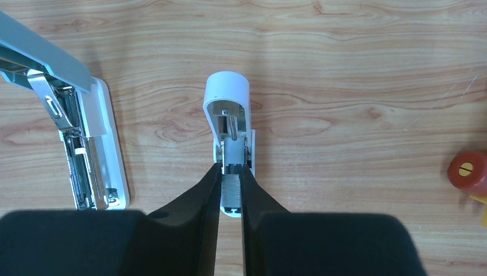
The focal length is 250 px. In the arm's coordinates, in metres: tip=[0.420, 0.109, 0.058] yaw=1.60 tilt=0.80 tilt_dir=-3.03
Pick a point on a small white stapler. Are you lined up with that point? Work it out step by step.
Small white stapler: at (228, 88)
Where the gripper would land if lowered vertically: (234, 163)
Gap right in the image ≈ 0.002 m
Gap up in the image ≈ 0.044 m
Image right, in the arm's axes = (cos(yaw), sin(yaw)) = (cos(1.60), sin(1.60)) = (-0.029, 1.000)
Image up, in the arm's axes = (-sin(yaw), cos(yaw)) = (-1.000, -0.029)
Move = gap right * image right + gap up * image up = 0.002 * (-0.029, 1.000) + 0.044 * (-1.000, -0.029) = (-0.044, 0.001) m
Target = tip + move = (0.420, 0.109) + (-0.044, 0.001) = (0.376, 0.110) m
Length of the move = sqrt((-0.044)^2 + 0.001^2) = 0.044 m
Lined up (within 0.02 m)? 0.044 >= 0.02, so no
